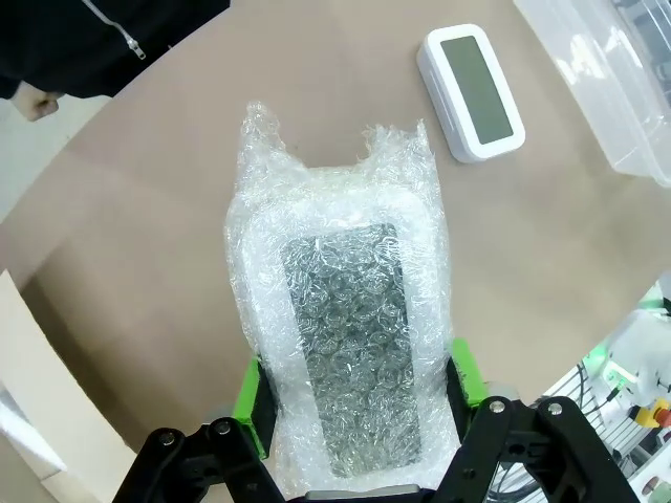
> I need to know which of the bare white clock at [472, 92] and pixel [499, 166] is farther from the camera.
Pixel [499, 166] is farther.
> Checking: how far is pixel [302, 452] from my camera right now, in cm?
The camera is 14.2cm from pixel [302, 452].
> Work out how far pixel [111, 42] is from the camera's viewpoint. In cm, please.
The depth is 32.9cm.
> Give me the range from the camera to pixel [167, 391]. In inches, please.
Roughly 15.7in from the viewpoint.
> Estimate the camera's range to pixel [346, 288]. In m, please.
It's 0.126m away.
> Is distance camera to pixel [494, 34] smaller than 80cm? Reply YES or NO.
YES
